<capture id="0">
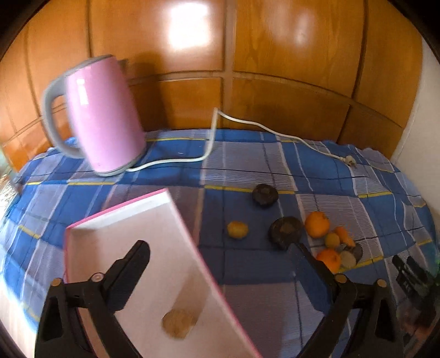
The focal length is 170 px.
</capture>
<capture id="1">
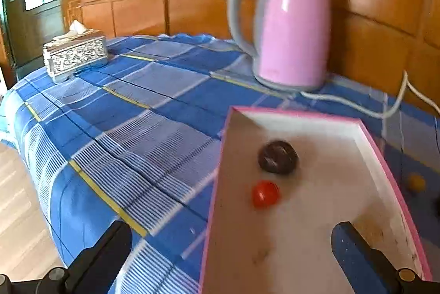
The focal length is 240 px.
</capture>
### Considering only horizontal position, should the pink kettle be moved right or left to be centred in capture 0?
right

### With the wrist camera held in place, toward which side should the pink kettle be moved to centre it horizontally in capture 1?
left

